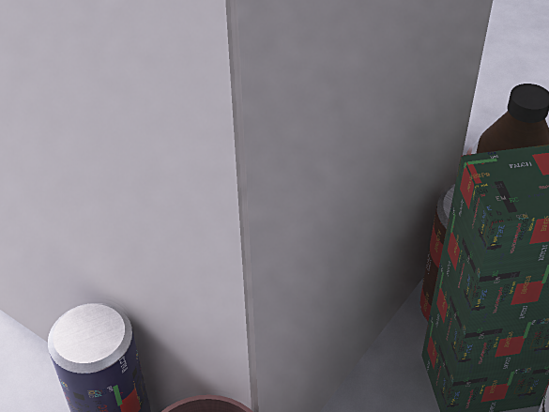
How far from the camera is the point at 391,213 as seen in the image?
58.8cm

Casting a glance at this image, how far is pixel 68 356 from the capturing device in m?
0.530

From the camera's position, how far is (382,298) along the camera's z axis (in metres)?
0.661

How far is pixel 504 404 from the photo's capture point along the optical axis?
641 mm

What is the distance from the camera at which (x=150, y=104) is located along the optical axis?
39.4 centimetres

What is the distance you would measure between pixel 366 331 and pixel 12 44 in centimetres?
35.3

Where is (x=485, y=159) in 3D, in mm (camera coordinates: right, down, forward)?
(128, -28, 523)

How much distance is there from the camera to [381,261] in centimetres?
61.6

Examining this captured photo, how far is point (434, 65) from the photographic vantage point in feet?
1.742

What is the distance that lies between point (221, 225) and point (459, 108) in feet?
0.857

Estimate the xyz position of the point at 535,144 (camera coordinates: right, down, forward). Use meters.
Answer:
(0.196, -0.046, 0.646)

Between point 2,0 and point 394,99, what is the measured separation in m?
0.221

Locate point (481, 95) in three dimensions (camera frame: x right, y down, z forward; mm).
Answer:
(218, -116, 906)

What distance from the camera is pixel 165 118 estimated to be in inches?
15.49

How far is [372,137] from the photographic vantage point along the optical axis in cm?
49.6
